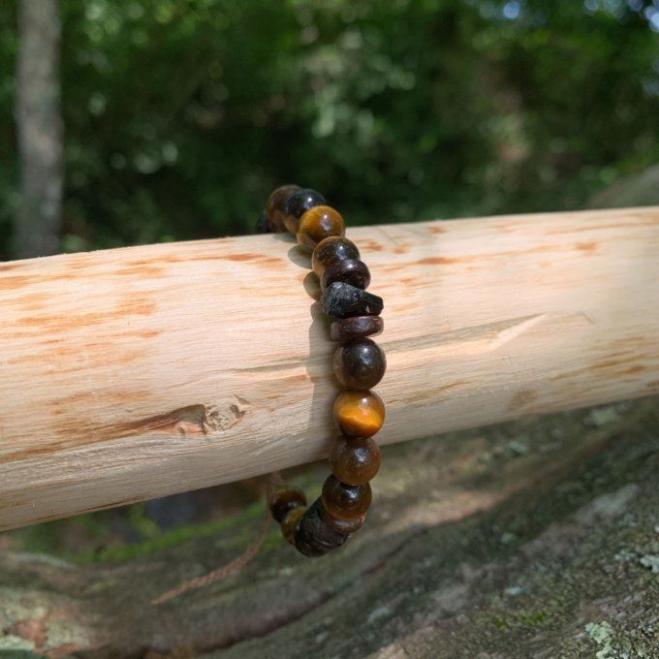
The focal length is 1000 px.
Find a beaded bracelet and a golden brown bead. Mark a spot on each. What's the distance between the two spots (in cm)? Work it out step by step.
Beaded bracelet: pixel (347, 371), depth: about 15.9 cm
Golden brown bead: pixel (359, 413), depth: about 16.1 cm
Offset across the image: about 0.7 cm
Depth offset = 16.1 - 15.9 = 0.2 cm
Distance = sqrt(offset across the image^2 + depth offset^2) = sqrt(0.7^2 + 0.2^2) = 0.7 cm
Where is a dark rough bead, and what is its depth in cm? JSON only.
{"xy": [350, 301], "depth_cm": 15.9}
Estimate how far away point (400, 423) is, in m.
0.175
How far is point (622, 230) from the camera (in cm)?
19.1
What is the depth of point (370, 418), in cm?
16.2
